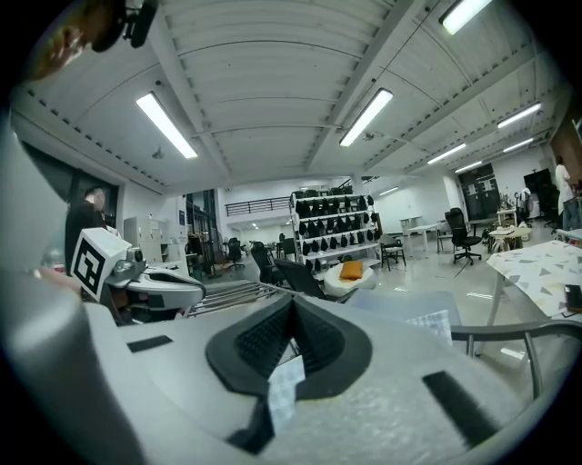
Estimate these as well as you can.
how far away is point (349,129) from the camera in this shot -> 5.7 ft.
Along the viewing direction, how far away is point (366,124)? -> 5.1 ft.
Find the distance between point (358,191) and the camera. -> 12.2 ft.
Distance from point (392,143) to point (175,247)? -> 18.6 ft.
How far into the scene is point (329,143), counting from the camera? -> 8.3 ft.
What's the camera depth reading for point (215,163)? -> 8.6 ft.
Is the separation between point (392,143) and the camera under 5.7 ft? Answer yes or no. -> No.
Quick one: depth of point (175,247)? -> 8.2 ft.
